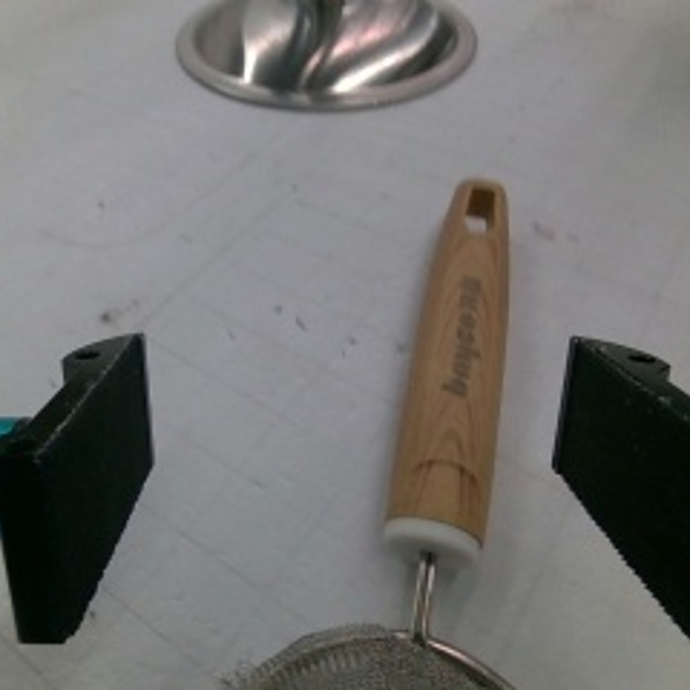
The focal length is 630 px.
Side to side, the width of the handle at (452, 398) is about 2 cm.
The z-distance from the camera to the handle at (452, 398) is 15 cm.
